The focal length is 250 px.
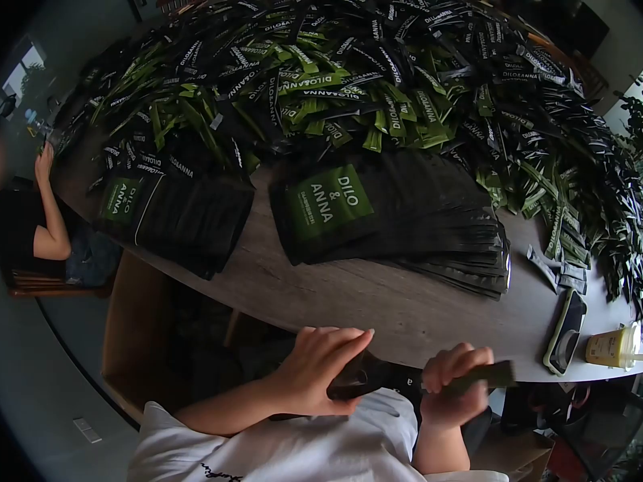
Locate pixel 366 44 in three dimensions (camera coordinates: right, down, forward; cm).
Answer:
(7.6, -36.8, 34.5)

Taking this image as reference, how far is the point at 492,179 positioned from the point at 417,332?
25.1cm

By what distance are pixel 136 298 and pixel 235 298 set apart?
91.7 cm

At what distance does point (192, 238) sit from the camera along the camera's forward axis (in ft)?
0.957

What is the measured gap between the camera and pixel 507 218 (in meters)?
0.314

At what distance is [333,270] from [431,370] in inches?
6.50

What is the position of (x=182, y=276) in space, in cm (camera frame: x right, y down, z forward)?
(-19.4, 4.9, 30.1)

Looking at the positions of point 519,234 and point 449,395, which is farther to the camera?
point 519,234

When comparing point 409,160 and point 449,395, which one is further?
point 409,160

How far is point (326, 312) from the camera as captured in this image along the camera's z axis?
0.287m

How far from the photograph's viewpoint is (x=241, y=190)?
32.3cm

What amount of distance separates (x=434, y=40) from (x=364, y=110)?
0.817ft

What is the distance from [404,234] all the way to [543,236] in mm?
287

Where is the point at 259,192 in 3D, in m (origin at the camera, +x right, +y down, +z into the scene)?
(-0.087, -0.067, 0.334)

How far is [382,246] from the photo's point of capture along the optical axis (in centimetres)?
28.3

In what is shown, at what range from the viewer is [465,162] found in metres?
0.325

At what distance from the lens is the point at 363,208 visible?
0.942 feet

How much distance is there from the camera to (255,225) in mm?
323

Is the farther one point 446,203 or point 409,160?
point 409,160

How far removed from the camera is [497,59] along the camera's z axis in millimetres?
307

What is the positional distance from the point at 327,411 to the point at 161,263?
29.1cm
